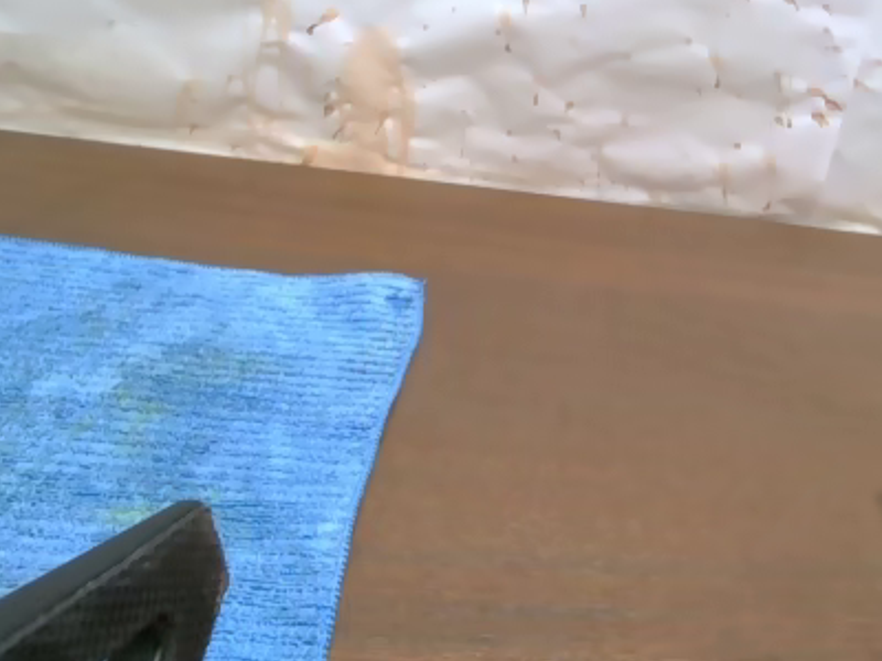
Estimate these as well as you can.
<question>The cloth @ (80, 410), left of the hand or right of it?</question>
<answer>Left!</answer>
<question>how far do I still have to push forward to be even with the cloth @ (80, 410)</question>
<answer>17.8 centimeters in the pointing direction.</answer>
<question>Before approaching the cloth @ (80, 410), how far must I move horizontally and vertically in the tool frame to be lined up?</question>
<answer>You'd move 22.6 centimeters left and 12.3 centimeters down.</answer>
